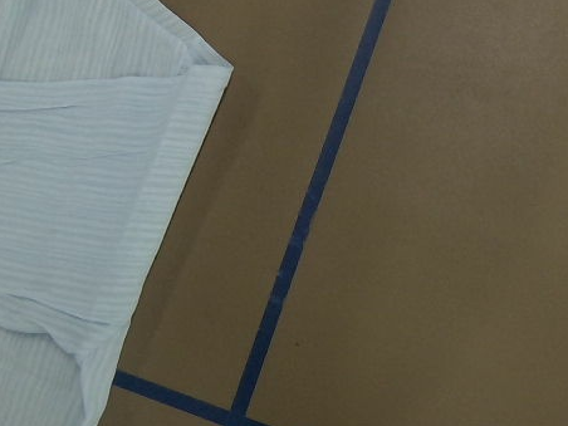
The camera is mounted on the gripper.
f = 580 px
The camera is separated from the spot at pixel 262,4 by 38.3 cm.
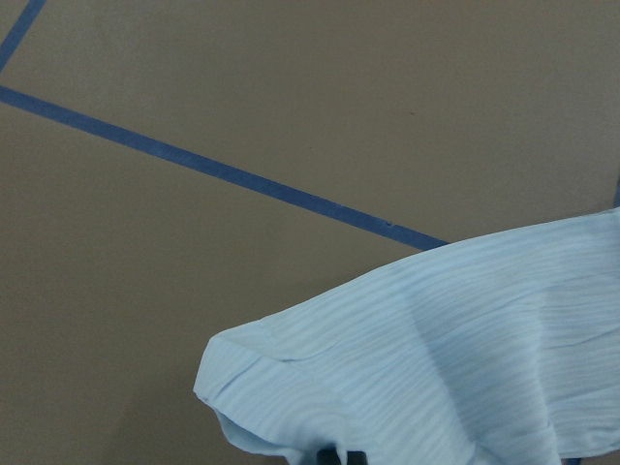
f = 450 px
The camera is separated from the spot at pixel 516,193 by 27.6 cm.
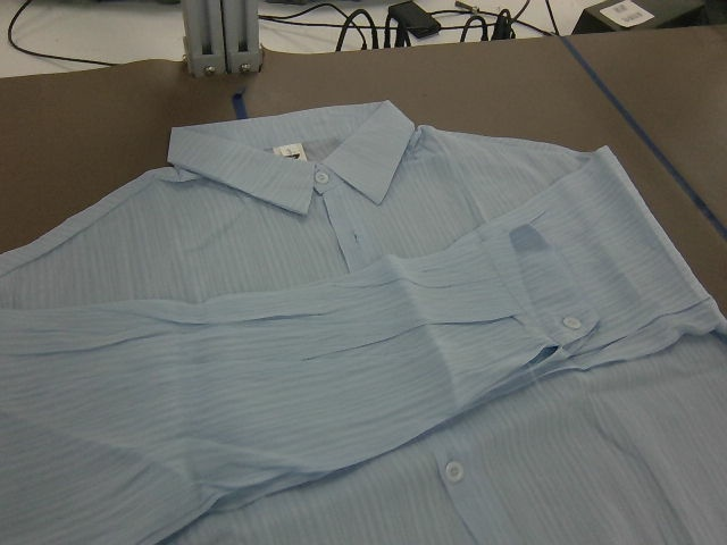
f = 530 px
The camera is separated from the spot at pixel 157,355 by 33.8 cm.
